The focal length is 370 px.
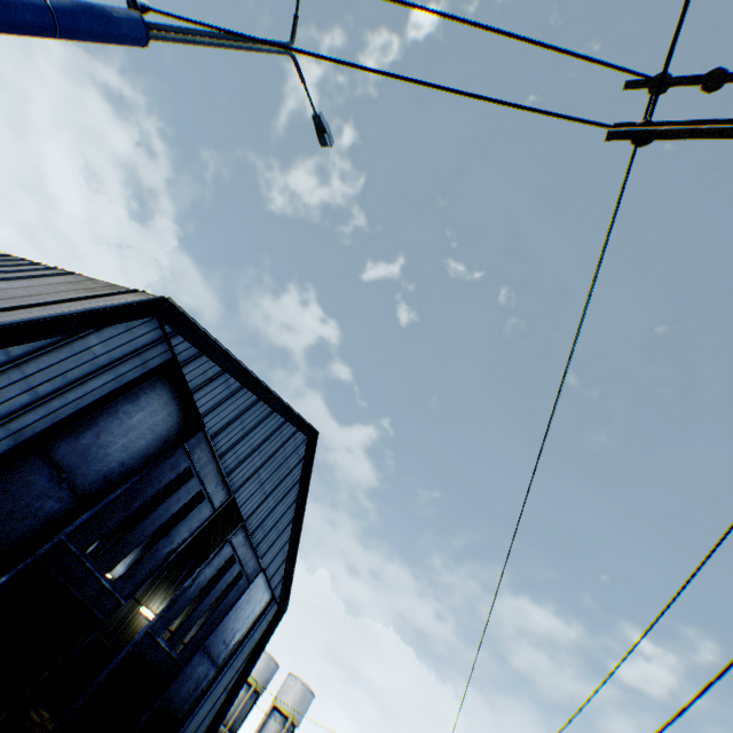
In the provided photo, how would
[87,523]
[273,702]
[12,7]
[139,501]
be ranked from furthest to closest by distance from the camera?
[273,702]
[139,501]
[87,523]
[12,7]

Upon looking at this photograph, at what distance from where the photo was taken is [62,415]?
35.3 feet

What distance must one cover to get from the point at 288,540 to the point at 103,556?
41.2 feet

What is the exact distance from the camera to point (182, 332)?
44.1 feet

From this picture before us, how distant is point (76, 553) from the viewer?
12.0 m

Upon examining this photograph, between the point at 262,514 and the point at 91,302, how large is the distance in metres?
14.2

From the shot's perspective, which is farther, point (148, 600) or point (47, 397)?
point (148, 600)

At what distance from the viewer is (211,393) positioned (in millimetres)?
15297

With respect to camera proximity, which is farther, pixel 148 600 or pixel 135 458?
pixel 148 600

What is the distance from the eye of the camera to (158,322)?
41.1 ft

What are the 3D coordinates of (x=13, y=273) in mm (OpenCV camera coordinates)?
(-13640, -3603, 14148)

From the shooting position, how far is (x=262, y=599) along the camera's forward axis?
22.9 m

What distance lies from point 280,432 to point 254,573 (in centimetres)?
857

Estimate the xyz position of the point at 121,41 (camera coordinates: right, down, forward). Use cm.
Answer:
(-196, -260, 294)

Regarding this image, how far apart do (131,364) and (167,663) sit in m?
14.6

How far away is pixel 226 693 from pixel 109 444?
63.7 ft

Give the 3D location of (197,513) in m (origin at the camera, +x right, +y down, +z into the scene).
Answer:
(-7.44, 6.48, 16.14)

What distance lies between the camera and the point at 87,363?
36.0 ft

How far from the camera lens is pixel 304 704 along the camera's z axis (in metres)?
42.8

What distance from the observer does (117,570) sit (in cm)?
2903

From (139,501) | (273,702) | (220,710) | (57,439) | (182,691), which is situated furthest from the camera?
(273,702)

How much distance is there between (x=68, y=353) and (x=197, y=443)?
6087 mm

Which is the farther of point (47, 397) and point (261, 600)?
point (261, 600)
